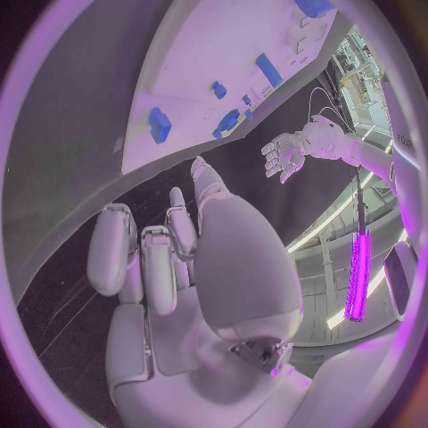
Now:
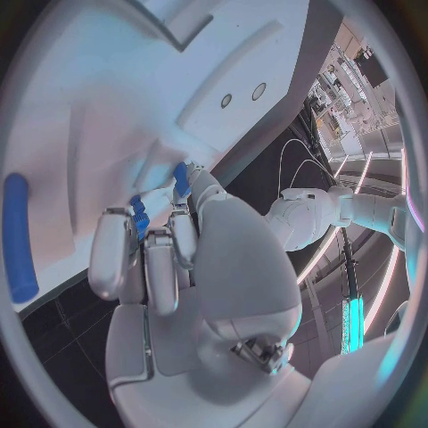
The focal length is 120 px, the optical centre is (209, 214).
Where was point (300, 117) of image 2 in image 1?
[327, 72]
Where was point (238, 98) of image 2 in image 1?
[296, 61]
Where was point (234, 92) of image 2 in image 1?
[296, 59]
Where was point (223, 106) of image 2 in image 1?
[291, 64]
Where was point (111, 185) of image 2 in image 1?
[250, 81]
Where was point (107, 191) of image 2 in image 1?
[248, 82]
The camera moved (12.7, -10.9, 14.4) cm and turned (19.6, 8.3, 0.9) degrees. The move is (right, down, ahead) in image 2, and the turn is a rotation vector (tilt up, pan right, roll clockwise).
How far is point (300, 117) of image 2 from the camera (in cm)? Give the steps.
Same point in image 1: (327, 72)
Lens distortion: too large to triangulate
Depth ≈ 48.9 cm
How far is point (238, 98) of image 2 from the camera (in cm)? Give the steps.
Same point in image 1: (296, 61)
Lens distortion: too large to triangulate
Depth ≈ 9.5 cm
